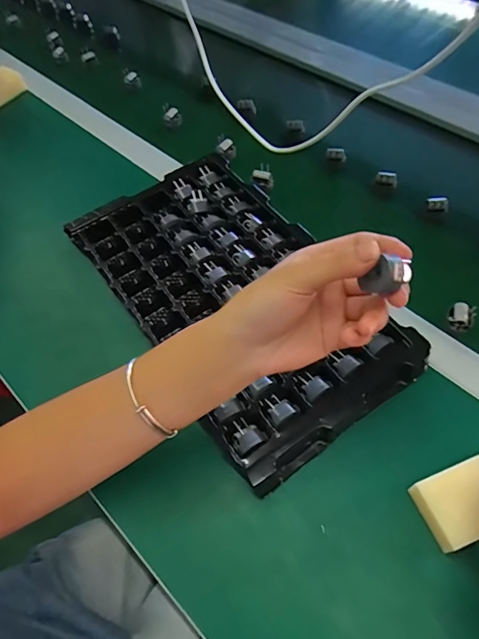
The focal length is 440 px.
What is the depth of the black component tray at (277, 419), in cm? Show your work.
Opposite edges: (114, 199), (316, 456)
True size ≈ 34.4 cm
Size in pixels = sqrt((316 - 114)^2 + (456 - 199)^2) = 327 px
Depth = focal length * true size / size in pixels = 440 * 34.4 / 327 = 46.3 cm
